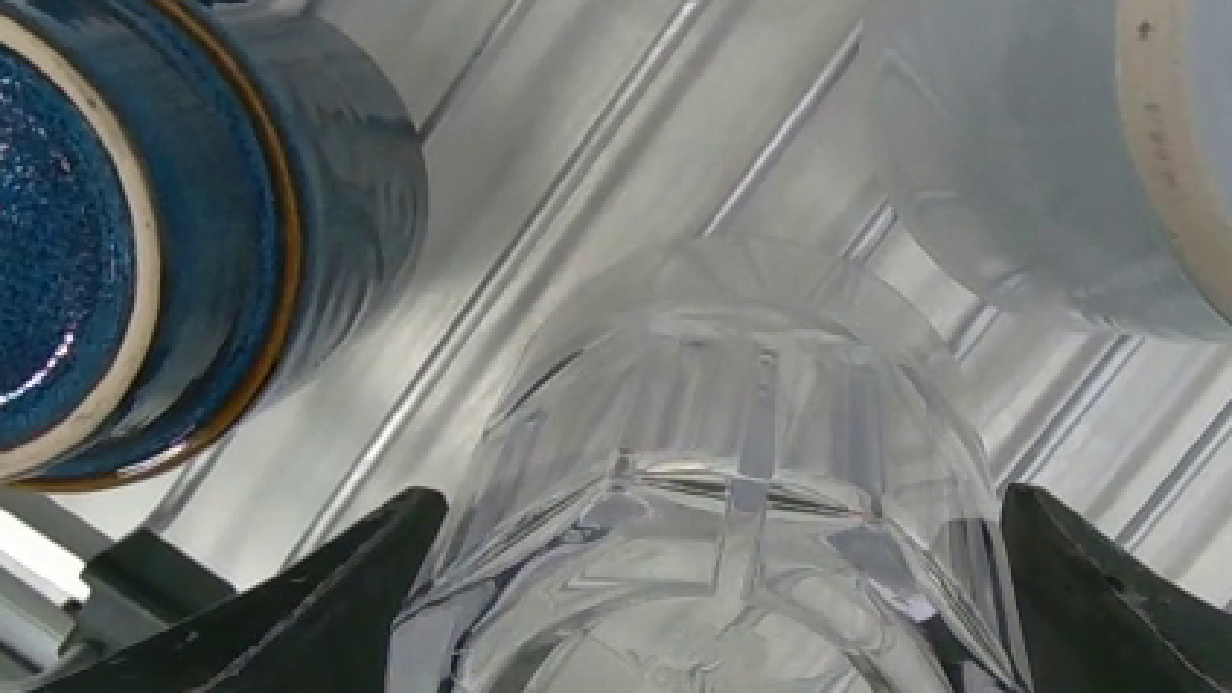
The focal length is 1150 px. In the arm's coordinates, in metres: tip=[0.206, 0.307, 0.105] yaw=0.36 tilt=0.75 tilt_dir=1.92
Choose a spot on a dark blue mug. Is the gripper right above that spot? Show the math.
Dark blue mug: at (123, 190)
Where the gripper would land: (725, 507)
Gap right in the image ≈ -0.060 m
Gap up in the image ≈ 0.040 m
Image right, in the arm's axes = (cos(yaw), sin(yaw)) = (cos(0.36), sin(0.36)) = (0.936, 0.352)
Image up, in the arm's axes = (-sin(yaw), cos(yaw)) = (-0.352, 0.936)
Move = gap right · image right + gap up · image up = -0.060 · (0.936, 0.352) + 0.040 · (-0.352, 0.936) = (-0.070, 0.016) m
Target = tip + move = (0.206, 0.307) + (-0.070, 0.016) = (0.136, 0.323) m
Length of the move = √((-0.070)² + 0.016²) = 0.072 m
Lined up (within 0.02 m)? 0.072 ≥ 0.02, so no
